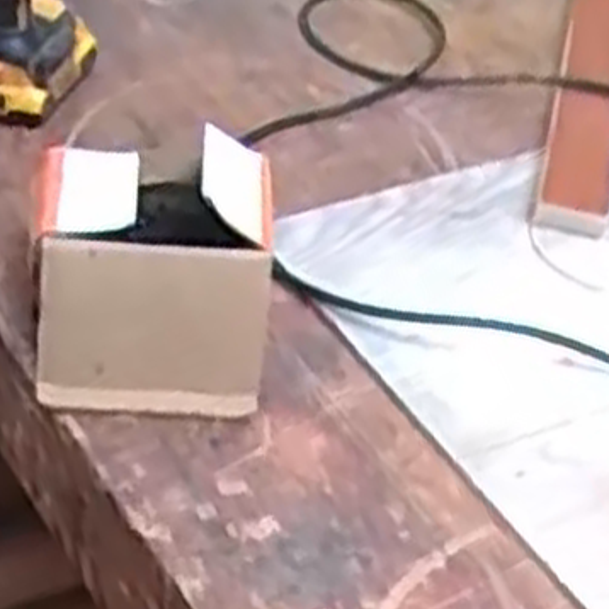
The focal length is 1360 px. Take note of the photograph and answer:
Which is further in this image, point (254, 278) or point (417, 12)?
point (417, 12)

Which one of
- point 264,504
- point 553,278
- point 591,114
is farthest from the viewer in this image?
point 591,114

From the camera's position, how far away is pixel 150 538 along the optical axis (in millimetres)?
672

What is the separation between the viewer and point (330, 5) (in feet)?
3.566

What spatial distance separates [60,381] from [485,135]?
38.7 centimetres

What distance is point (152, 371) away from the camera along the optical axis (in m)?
0.749

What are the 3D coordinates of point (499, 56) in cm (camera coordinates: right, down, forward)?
(14.8, -19.0, 108.6)

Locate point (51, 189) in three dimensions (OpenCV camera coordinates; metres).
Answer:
(-0.140, -0.064, 0.749)

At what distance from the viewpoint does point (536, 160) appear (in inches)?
37.73

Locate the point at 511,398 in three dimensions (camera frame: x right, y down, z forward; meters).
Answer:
(0.117, 0.054, 0.790)

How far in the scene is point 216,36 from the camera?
1.048 meters

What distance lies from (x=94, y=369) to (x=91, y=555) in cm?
11.4

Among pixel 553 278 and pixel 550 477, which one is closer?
pixel 550 477

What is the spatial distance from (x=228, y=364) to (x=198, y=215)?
0.281 feet

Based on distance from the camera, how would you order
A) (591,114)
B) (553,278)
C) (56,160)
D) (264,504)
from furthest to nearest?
(591,114), (553,278), (56,160), (264,504)

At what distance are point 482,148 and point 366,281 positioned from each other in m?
0.171

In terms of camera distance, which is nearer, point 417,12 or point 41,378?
point 41,378

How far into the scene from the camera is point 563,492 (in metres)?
0.740

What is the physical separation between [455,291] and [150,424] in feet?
0.766

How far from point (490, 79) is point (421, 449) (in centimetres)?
38.6

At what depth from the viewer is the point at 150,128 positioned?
99.5cm

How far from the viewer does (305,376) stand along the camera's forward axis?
2.600 feet

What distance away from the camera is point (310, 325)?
81.2cm
